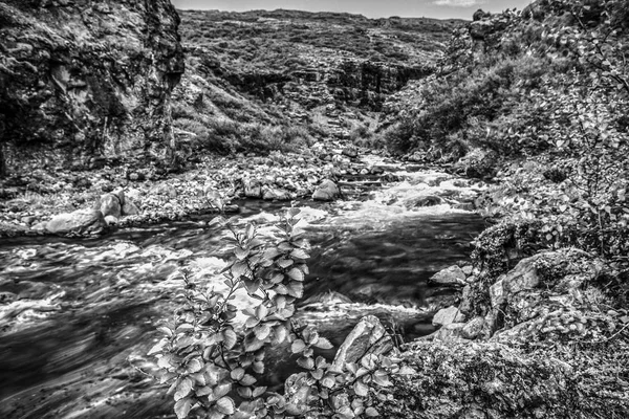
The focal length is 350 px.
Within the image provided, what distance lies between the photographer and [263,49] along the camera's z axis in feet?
173

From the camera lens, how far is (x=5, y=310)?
5.57 metres

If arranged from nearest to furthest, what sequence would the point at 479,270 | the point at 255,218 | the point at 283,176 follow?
the point at 479,270
the point at 255,218
the point at 283,176

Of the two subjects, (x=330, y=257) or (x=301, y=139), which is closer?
(x=330, y=257)

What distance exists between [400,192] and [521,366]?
1157cm

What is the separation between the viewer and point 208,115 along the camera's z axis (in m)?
23.2

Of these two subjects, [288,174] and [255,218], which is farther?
[288,174]

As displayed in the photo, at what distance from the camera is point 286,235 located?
1364 millimetres

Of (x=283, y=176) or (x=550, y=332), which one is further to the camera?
(x=283, y=176)

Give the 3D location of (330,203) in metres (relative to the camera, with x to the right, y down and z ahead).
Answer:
(0.57, -0.20, 12.08)

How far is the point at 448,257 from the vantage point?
7.04 meters

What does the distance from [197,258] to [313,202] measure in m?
5.33

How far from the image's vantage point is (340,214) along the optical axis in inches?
431

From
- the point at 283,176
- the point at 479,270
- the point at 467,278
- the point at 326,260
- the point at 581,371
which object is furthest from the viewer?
the point at 283,176

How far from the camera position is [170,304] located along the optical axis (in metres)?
5.93

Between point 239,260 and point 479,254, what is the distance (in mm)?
4158

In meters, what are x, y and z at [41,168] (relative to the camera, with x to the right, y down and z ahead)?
(-8.80, -1.33, 11.16)

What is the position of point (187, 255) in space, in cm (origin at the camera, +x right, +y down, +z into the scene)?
(-293, 105, 796)

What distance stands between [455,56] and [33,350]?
29.1 meters

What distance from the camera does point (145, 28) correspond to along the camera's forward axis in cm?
1469

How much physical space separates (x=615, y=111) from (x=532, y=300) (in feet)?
5.10

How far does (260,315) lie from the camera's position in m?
1.31

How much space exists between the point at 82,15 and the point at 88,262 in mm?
10824
